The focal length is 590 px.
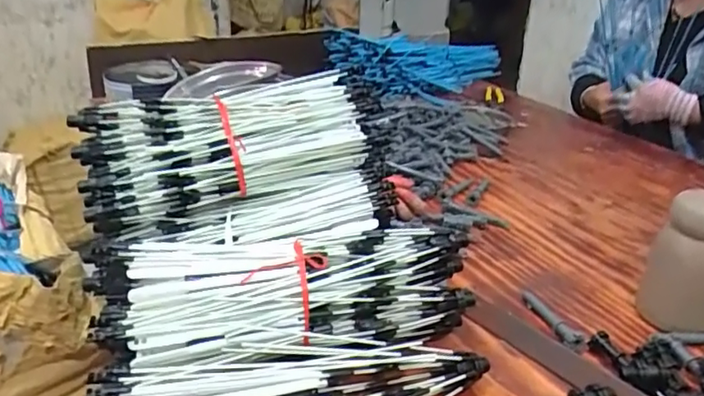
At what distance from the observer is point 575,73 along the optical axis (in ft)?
5.349

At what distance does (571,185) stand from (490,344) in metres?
0.474

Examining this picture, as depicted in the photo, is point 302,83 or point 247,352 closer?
point 247,352

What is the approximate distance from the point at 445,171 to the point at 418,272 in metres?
0.447

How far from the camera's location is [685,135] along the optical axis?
50.63 inches

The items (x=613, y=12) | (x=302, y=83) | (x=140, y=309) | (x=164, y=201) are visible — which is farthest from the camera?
(x=613, y=12)

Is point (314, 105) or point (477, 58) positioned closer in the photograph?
point (314, 105)

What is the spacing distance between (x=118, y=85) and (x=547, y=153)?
893 mm

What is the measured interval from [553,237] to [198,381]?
513mm

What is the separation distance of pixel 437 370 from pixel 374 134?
28.2 cm

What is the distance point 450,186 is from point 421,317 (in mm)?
408

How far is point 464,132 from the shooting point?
1.109 meters

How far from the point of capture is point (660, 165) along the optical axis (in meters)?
1.035

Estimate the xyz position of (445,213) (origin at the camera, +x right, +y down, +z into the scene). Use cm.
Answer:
(13.1, 2.1, 81.7)

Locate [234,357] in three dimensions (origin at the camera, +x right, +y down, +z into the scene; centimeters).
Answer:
(-9.9, 13.4, 49.3)

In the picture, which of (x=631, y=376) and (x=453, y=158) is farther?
(x=453, y=158)

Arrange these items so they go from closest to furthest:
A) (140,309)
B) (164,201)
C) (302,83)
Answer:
(140,309) < (164,201) < (302,83)

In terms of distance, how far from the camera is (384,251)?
0.529 m

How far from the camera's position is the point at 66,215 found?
2.230 meters

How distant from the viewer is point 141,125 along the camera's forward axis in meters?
0.653

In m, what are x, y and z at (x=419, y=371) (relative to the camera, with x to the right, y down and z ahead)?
(0.058, 0.149, 0.503)

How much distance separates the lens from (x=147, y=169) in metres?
0.614

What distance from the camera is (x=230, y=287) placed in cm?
49.7
